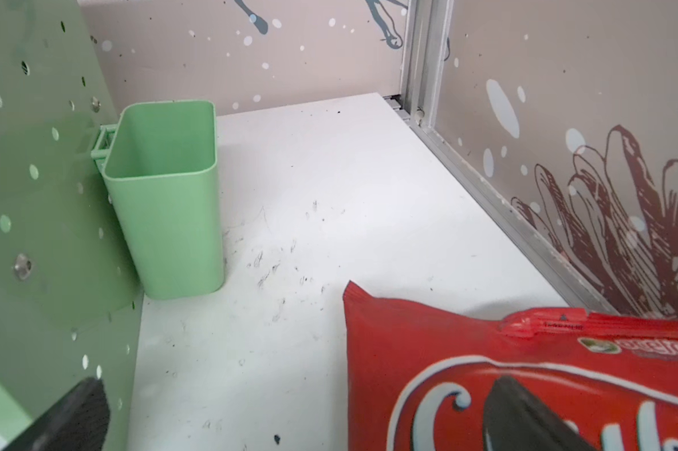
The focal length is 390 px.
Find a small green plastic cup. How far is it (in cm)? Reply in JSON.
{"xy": [166, 199], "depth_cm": 21.3}
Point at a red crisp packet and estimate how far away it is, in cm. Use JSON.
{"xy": [582, 401], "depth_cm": 14.7}
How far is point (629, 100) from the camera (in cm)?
25.8
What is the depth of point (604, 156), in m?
0.285
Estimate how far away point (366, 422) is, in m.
0.168
